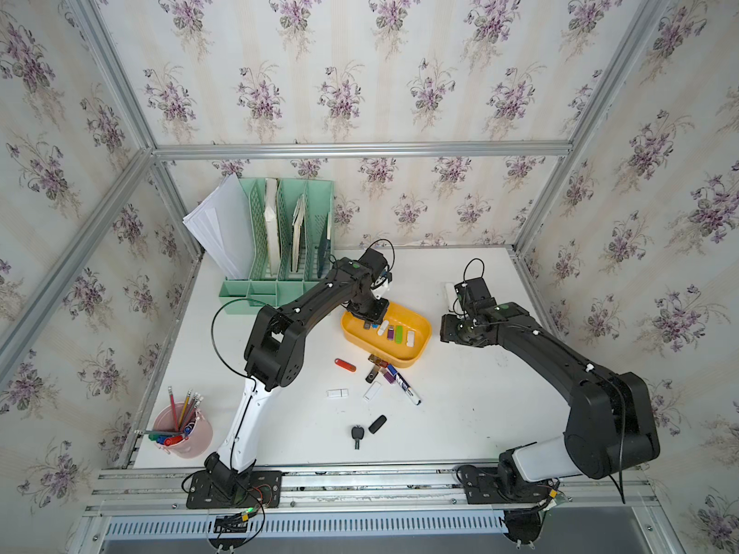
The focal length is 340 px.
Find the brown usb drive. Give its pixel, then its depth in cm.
(375, 359), 94.5 cm
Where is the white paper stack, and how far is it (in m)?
(221, 222), 0.965 m
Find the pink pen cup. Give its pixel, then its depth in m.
(185, 432), 0.715 m
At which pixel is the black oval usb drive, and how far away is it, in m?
(378, 423), 0.841 m
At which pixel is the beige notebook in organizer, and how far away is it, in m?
(298, 214), 1.027 m
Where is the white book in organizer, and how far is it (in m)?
(274, 250), 1.044 m
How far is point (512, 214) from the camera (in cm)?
118.9
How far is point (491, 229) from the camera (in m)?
1.23
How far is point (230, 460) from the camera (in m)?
0.63
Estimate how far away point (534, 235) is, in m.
1.20
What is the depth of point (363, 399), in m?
0.88
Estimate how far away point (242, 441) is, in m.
0.62
